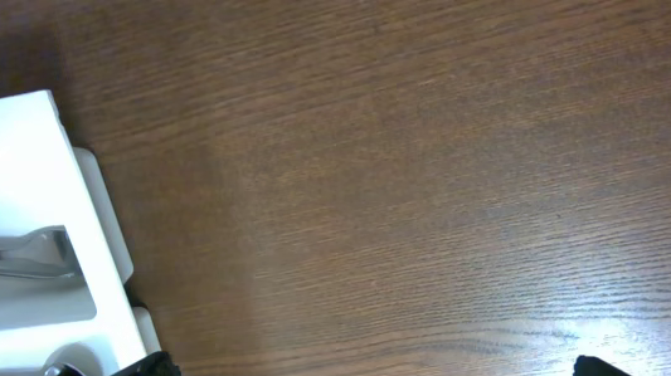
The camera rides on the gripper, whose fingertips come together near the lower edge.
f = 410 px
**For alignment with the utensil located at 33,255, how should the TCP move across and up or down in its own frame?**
left 21.8 cm, down 5.4 cm

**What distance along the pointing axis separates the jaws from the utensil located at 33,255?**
~15.3 cm

